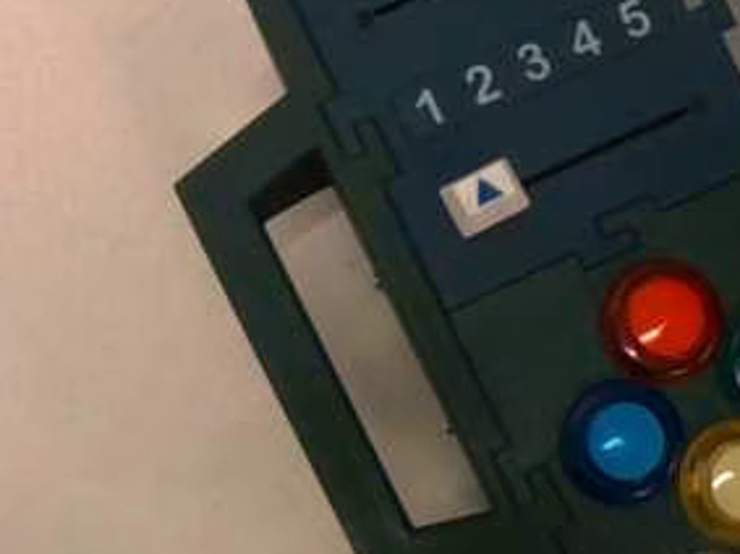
Find the depth of the surface at (43, 134). A rough figure will do. Write numbers in words.
sixteen inches
Straight-line distance, the surface at (61, 359) to the surface at (43, 134)? A rough figure will do. Write numbers in words.
three inches
the surface at (647, 241) or the surface at (147, 35) nearer to camera
the surface at (647, 241)
Is the surface at (542, 537) in excess of 18 inches from the lens? Yes or no?
no
How far off is the surface at (61, 359) from whoever took this picture? A rough figure will do. Write numbers in words.
fifteen inches
